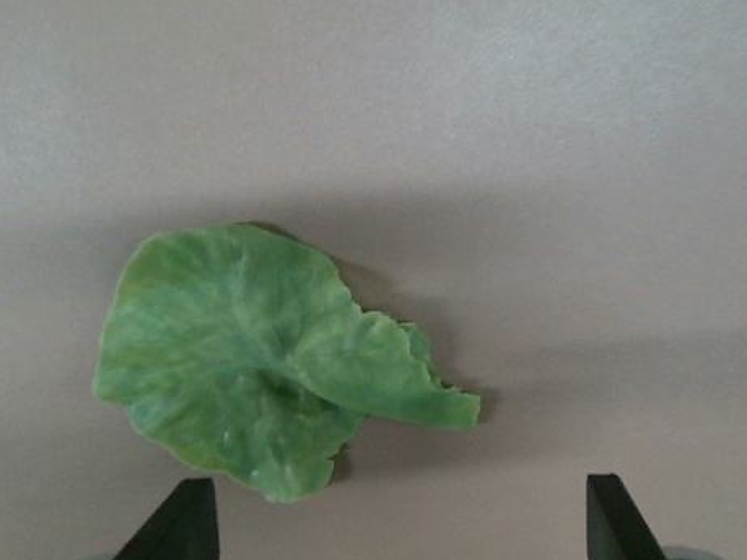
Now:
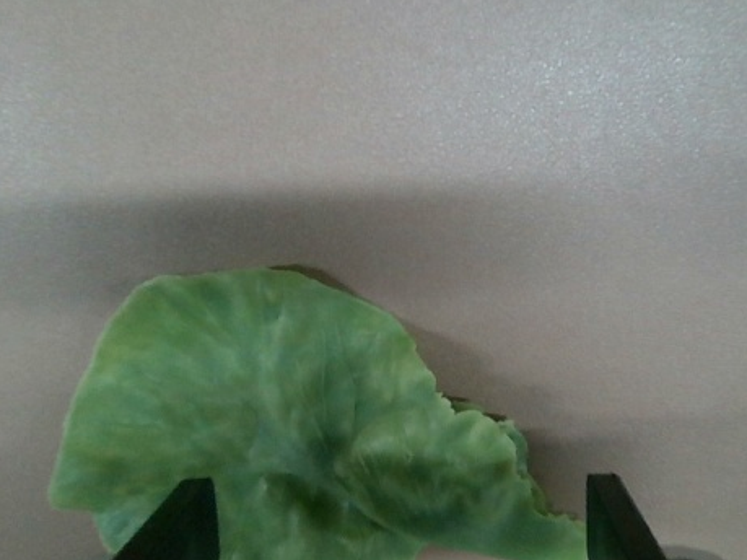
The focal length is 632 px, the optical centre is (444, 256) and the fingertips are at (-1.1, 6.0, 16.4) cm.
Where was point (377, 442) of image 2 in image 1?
[313, 340]
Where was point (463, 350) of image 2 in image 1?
[376, 275]
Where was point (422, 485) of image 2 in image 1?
[347, 369]
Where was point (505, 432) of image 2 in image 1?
[403, 327]
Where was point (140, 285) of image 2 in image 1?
[144, 240]
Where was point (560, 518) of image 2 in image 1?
[452, 390]
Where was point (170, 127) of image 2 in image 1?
[176, 116]
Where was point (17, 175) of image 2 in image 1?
[50, 166]
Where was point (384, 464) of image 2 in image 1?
[320, 355]
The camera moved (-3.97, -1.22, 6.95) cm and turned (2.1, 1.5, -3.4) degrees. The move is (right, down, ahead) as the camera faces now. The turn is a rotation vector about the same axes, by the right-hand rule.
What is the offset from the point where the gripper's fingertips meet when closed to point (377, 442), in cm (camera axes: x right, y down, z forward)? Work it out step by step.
In image 1: (313, 340)
Lens distortion: small
Without the rotation = (313, 340) rotated by (-2.1, -1.5, 3.4) degrees = (289, 356)
Parallax in x = 289 - 377 = -88 px
Pixels from centre = 289 - 444 = -155 px
Depth = (focal length × move right - pixels from centre × move ahead) / parallax = (632 × (-3.97) - (-155) × 6.95) / (-88) = (-2509.04 - (-1077.25)) / (-88) = -1431.79 / (-88) = 16.3 cm
Right of the camera = (x - centre x) × depth / focal length = (377 - 444) × 16.3 / 632 = -1.7 cm
Down from the camera = (y - centre y) × depth / focal length = (442 - 256) × 16.3 / 632 = 4.8 cm
Offset = (right, down, depth) - fingertips = (-1.7, 4.8, 16.3) - (-1.1, 6.0, 16.4) = (-0.6, -1.2, -0.1) cm
Is that point where the fingertips would close? maybe
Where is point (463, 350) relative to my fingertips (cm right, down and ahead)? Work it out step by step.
In image 1: (376, 275)
Lens distortion: small
Without the rotation = (376, 275) rotated by (-2.1, -1.5, 3.4) degrees = (357, 294)
Parallax in x = 357 - 463 = -106 px
Pixels from centre = 357 - 444 = -87 px
Depth = (focal length × move right - pixels from centre × move ahead) / parallax = (632 × (-3.97) - (-87) × 6.95) / (-106) = (-2509.04 - (-604.65)) / (-106) = -1904.39 / (-106) = 18.0 cm
Right of the camera = (x - centre x) × depth / focal length = (463 - 444) × 18.0 / 632 = 0.5 cm
Down from the camera = (y - centre y) × depth / focal length = (350 - 256) × 18.0 / 632 = 2.7 cm
Offset = (right, down, depth) - fingertips = (0.5, 2.7, 18.0) - (-1.1, 6.0, 16.4) = (1.6, -3.3, 1.6) cm
Is that point where the fingertips would close? no
